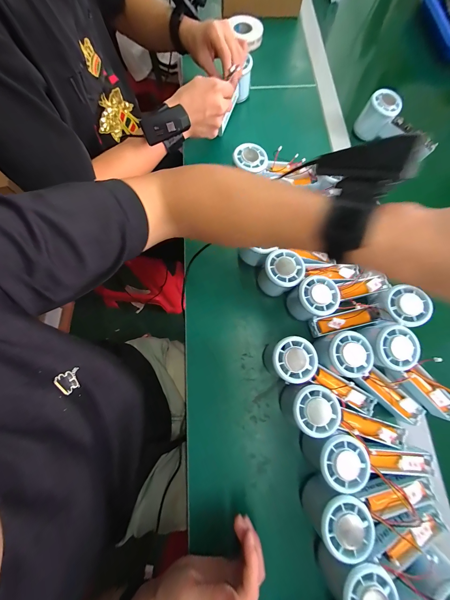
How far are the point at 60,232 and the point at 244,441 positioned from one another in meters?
0.33

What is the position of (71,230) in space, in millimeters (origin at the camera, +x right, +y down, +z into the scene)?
(-124, -56, 181)

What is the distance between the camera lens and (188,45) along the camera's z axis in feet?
1.34

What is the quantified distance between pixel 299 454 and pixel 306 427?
0.08 m

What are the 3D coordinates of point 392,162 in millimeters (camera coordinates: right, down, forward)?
(114, -94, 153)

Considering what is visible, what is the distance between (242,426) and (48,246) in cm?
32.2

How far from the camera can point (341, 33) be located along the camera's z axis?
1429mm

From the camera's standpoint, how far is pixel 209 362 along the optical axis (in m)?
0.41

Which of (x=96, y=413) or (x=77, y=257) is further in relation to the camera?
(x=96, y=413)

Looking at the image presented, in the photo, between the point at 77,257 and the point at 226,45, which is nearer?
the point at 77,257

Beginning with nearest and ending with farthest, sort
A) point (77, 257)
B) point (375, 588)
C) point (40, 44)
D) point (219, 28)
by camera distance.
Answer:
point (77, 257) < point (375, 588) < point (40, 44) < point (219, 28)

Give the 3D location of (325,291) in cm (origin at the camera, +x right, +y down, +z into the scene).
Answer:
(13.8, -1.1, 30.7)

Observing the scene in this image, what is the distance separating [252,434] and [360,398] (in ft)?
0.51

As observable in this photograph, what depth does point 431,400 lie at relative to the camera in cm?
30.0

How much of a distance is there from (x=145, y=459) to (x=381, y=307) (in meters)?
0.44

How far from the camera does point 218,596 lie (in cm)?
20.4

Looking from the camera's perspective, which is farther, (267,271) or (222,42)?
(222,42)

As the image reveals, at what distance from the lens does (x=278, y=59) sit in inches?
21.08

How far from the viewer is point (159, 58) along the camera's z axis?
0.81 metres

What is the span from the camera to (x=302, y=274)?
0.32 m

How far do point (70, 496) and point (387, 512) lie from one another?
1.124 ft

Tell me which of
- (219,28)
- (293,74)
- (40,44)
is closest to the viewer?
(40,44)

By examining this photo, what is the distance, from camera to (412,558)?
24.5cm
